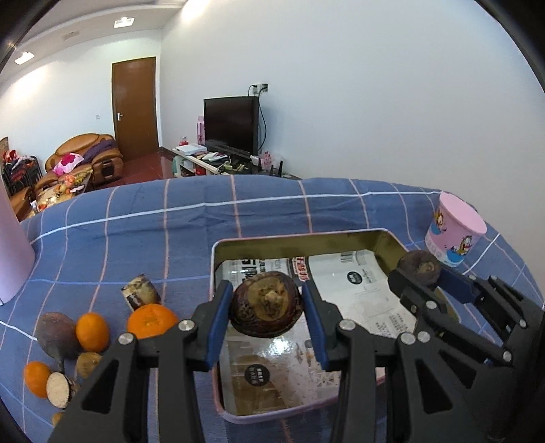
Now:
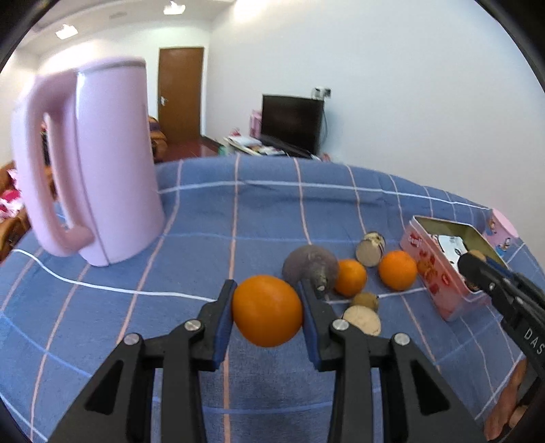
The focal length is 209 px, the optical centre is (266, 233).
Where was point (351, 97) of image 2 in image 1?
[288, 88]
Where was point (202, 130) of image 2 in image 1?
[159, 141]
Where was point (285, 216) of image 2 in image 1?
[92, 257]
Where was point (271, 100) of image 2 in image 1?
[212, 103]
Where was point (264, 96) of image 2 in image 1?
[205, 100]
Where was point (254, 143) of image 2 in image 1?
[199, 150]
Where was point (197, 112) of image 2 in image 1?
[153, 124]
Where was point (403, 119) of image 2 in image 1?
[343, 102]
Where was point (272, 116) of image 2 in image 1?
[213, 120]
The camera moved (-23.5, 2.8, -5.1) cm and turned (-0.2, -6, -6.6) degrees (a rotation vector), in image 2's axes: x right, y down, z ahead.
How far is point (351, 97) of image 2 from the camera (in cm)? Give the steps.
Match in image 1: (288, 88)
Lens distortion: too large to triangulate
Estimated depth ≈ 117.8 cm
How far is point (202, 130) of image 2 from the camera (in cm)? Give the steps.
Match in image 1: (159, 141)
Lens distortion: too large to triangulate
Estimated depth ≈ 373.6 cm
